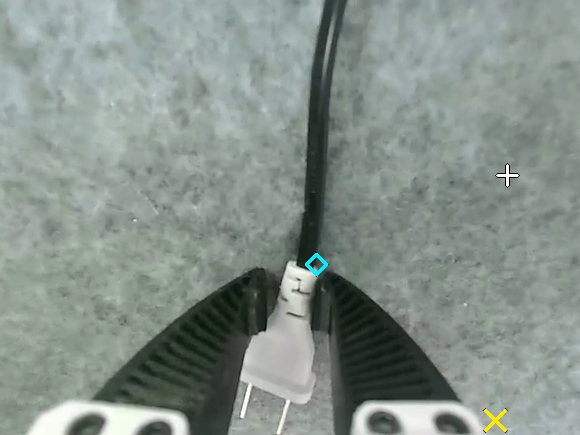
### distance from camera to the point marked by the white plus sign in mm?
108 mm

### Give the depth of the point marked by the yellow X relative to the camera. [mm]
148 mm

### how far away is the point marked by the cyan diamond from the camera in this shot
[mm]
119 mm

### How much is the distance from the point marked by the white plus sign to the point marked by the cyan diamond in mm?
56 mm

